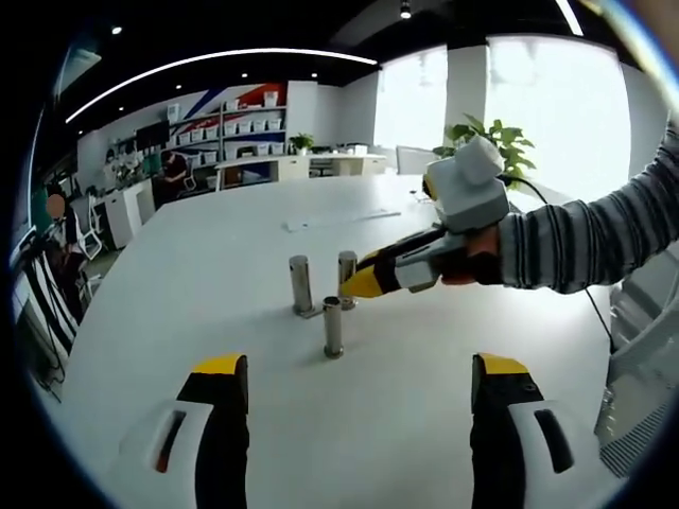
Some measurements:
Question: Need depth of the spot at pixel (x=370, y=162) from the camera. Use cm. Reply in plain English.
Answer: The range from the camera to the spot at pixel (x=370, y=162) is 310.8 cm.

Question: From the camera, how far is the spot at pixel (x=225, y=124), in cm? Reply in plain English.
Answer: The spot at pixel (x=225, y=124) has a depth from the camera of 364.8 cm.

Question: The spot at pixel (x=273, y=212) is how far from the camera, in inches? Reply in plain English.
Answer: Looking through the camera, the spot at pixel (x=273, y=212) is about 21.7 in away.

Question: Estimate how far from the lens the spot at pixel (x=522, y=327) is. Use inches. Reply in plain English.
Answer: The spot at pixel (x=522, y=327) lies at roughly 8.7 in from the camera.

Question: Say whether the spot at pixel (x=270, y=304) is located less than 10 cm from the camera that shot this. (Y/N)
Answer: N

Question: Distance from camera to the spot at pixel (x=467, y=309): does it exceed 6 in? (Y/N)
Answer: Y

